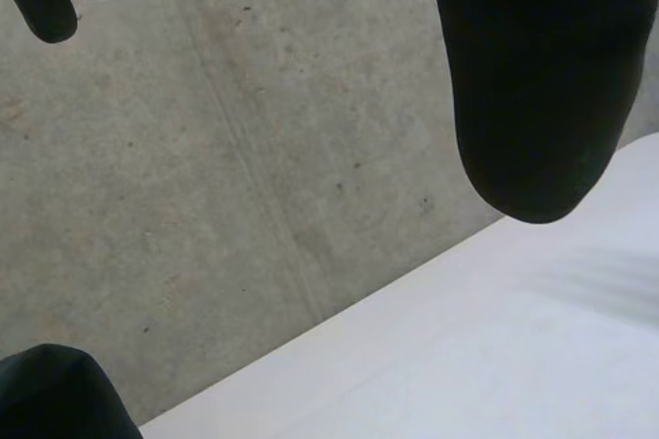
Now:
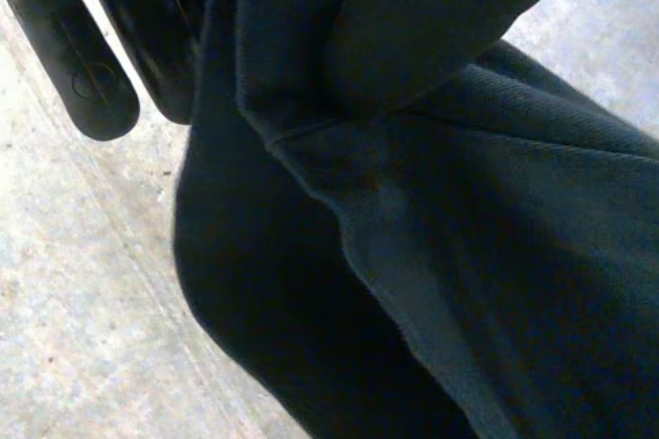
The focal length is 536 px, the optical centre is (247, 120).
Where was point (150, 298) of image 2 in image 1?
[217, 112]
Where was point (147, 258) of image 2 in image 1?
[219, 79]
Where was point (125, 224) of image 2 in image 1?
[204, 46]
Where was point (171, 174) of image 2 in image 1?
[251, 10]
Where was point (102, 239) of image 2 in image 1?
[183, 55]
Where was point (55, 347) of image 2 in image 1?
[134, 135]
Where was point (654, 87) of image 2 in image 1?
out of view
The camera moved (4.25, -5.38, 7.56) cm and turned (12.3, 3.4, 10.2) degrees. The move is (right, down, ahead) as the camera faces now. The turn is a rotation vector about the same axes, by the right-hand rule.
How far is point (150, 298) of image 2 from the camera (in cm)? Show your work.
Same point in image 1: (217, 112)
Lens distortion: small
With the camera's turn undone = (217, 112) rotated by (-12.3, -3.4, -10.2) degrees = (193, 237)
Disparity in y = 237 - 298 = -61 px
Pixels from centre = 237 - 120 = 117 px
Depth = (focal length * move down - pixels from centre * move ahead) / disparity = (536 * (-5.38) - 117 * 7.56) / (-61) = (-2883.68 - 884.52) / (-61) = -3768.2 / (-61) = 61.8 cm
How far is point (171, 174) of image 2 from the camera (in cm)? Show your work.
Same point in image 1: (251, 10)
Lens distortion: small
With the camera's turn undone = (251, 10) rotated by (-12.3, -3.4, -10.2) degrees = (210, 130)
Disparity in y = 130 - 174 = -44 px
Pixels from centre = 130 - 120 = 10 px
Depth = (focal length * move down - pixels from centre * move ahead) / disparity = (536 * (-5.38) - 10 * 7.56) / (-44) = (-2883.68 - 75.6) / (-44) = -2959.28 / (-44) = 67.3 cm
